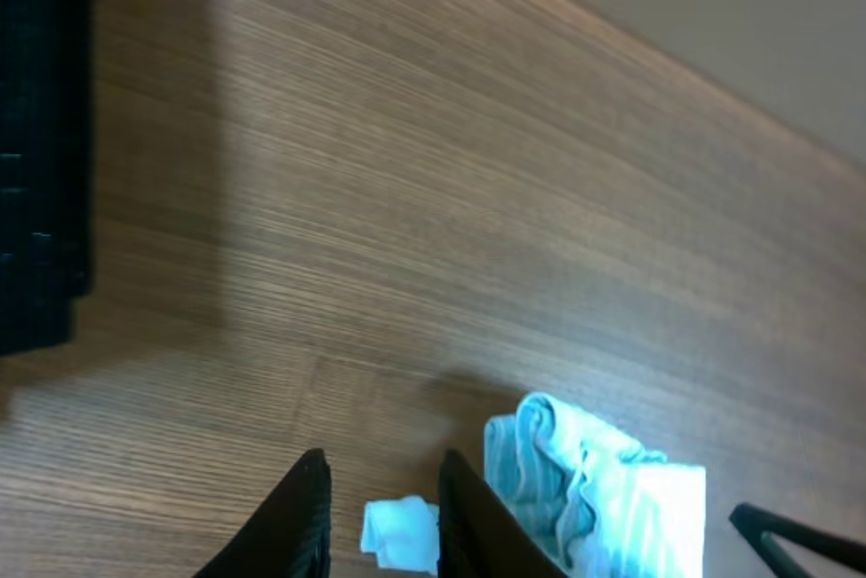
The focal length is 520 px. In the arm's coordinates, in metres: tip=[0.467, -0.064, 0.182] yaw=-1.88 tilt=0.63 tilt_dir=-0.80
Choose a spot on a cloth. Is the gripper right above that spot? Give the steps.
Cloth: at (603, 503)
Where the gripper would land: (267, 384)
Gap right in the picture ~ 0.177 m
Gap up in the picture ~ -0.064 m
Picture right, in the arm's axes = (cos(yaw), sin(yaw)) = (cos(-1.88), sin(-1.88)) = (-0.304, -0.953)
Picture up, in the arm's axes = (-sin(yaw), cos(yaw)) = (0.953, -0.304)
Move = gap right * picture right + gap up * picture up = 0.177 * (-0.304, -0.953) + (-0.064) * (0.953, -0.304) = (-0.115, -0.149) m
Target = tip + move = (0.467, -0.064) + (-0.115, -0.149) = (0.352, -0.213) m
Length of the move = sqrt((-0.115)**2 + (-0.149)**2) = 0.188 m
Lined up (within 0.02 m)? 0.188 >= 0.02, so no
